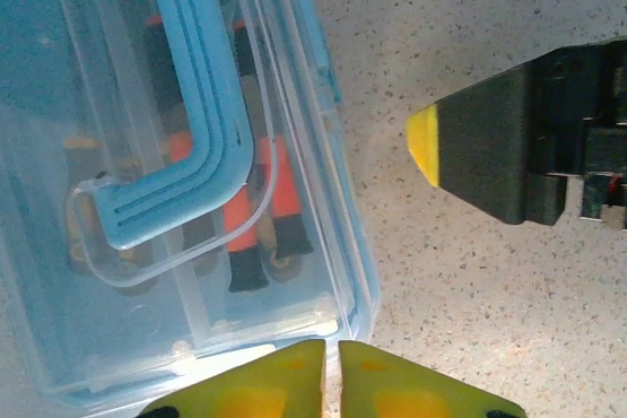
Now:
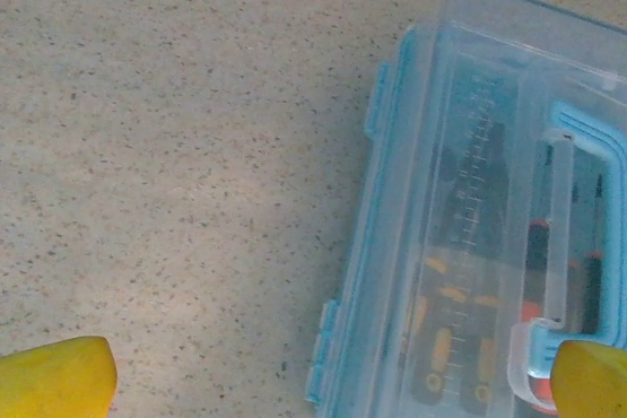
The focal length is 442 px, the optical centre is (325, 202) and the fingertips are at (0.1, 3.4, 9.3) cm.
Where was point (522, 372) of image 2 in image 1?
[105, 245]
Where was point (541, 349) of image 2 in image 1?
[111, 215]
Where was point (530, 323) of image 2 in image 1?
[85, 189]
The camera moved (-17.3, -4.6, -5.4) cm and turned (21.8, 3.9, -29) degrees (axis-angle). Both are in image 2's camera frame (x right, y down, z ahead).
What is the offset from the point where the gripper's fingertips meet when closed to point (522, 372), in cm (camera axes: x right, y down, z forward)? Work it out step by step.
Match in image 1: (105, 245)
Lens distortion: small
Corrected for the turn = (105, 245) rotated by (-21.8, -3.9, 29) degrees = (15, 288)
Shift in x = 15 − 522 = -507 px
Pixels from centre = 15 − 325 = -310 px
Depth = (focal length × move right − pixels from centre × move ahead) / shift = (442 × (-17.3) − (-310) × (-5.4)) / (-507) = (-7646.6 − 1674) / (-507) = -9320.6 / (-507) = 18.4 cm
Right of the camera = (x − centre x) × depth / focal length = (522 − 325) × 18.4 / 442 = 8.2 cm
Down from the camera = (y − centre y) × depth / focal length = (372 − 202) × 18.4 / 442 = 7.1 cm
Offset = (right, down, depth) − fingertips = (8.2, 7.1, 18.4) − (0.1, 3.4, 9.3) = (8.1, 3.7, 9.1) cm
Between the fingers? no
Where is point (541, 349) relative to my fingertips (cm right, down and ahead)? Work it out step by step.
Match in image 1: (111, 215)
Lens distortion: small
Corrected for the turn = (111, 215) rotated by (-21.8, -3.9, 29) degrees = (43, 263)
Shift in x = 43 − 541 = -498 px
Pixels from centre = 43 − 325 = -282 px
Depth = (focal length × move right − pixels from centre × move ahead) / shift = (442 × (-17.3) − (-282) × (-5.4)) / (-498) = (-7646.6 − 1522.8) / (-498) = -9169.4 / (-498) = 18.4 cm
Right of the camera = (x − centre x) × depth / focal length = (541 − 325) × 18.4 / 442 = 9.0 cm
Down from the camera = (y − centre y) × depth / focal length = (349 − 202) × 18.4 / 442 = 6.1 cm
Offset = (right, down, depth) − fingertips = (9.0, 6.1, 18.4) − (0.1, 3.4, 9.3) = (8.9, 2.7, 9.1) cm
Between the fingers? no
